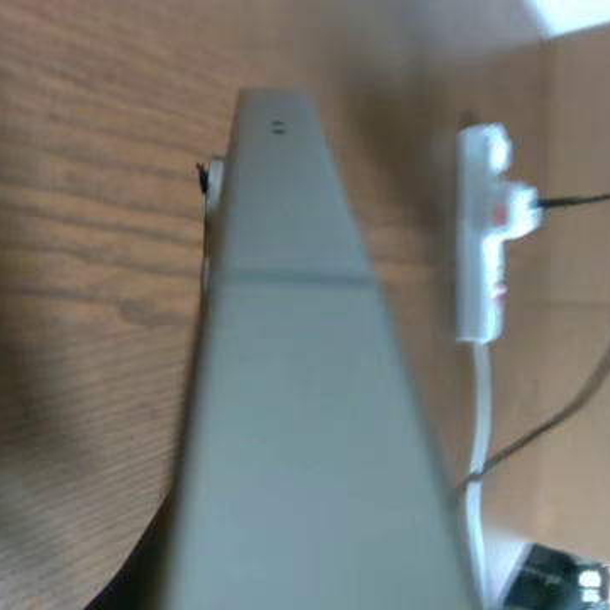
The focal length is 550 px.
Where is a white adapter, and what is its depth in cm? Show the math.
Position in the image: (497, 202)
Edge pixels: (499, 126), (499, 331)
Apparent size = 331 - 126 = 205 px
Actual size ≈ 20.2 cm
Distance = focal length × actual size / apparent size = 550 × 20.2 / 205 = 54.2 cm
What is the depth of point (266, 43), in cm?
28.1
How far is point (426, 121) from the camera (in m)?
0.453
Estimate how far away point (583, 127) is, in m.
0.836
